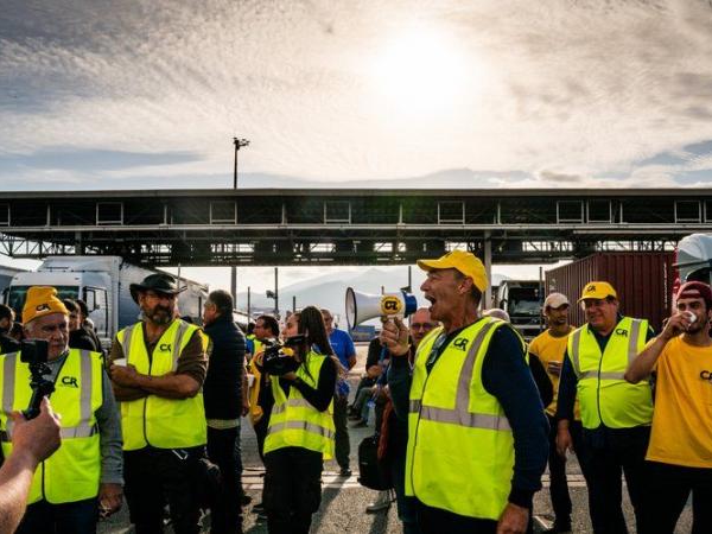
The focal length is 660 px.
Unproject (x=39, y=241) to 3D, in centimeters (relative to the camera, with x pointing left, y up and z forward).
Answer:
(1673, 135, 3540)

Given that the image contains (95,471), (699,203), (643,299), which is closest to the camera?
(95,471)

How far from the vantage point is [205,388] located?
550cm

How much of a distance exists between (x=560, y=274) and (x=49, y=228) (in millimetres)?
22503

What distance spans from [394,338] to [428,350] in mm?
204

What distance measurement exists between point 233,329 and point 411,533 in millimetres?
2622

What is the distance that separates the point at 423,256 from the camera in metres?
37.6

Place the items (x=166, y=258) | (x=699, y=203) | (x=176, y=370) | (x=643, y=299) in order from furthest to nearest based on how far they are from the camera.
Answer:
1. (x=166, y=258)
2. (x=699, y=203)
3. (x=643, y=299)
4. (x=176, y=370)

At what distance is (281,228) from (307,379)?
25.8 m

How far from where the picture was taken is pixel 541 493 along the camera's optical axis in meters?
6.69

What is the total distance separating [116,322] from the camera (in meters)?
22.7

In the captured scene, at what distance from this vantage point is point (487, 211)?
34440 mm

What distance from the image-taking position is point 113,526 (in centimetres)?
579

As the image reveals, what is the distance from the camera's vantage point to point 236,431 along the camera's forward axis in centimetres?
559

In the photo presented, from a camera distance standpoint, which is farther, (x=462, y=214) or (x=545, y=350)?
(x=462, y=214)

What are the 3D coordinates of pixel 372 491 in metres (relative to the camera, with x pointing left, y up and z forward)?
(-0.17, -2.35, 6.89)

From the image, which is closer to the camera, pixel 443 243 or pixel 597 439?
pixel 597 439

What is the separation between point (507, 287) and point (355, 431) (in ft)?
48.1

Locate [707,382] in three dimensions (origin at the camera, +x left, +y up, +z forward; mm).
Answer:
(-2131, -701, 3934)

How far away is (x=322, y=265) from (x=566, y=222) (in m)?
14.6

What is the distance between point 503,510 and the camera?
2811 millimetres

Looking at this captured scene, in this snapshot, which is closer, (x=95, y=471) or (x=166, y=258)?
(x=95, y=471)

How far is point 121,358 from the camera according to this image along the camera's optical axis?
4.55 m
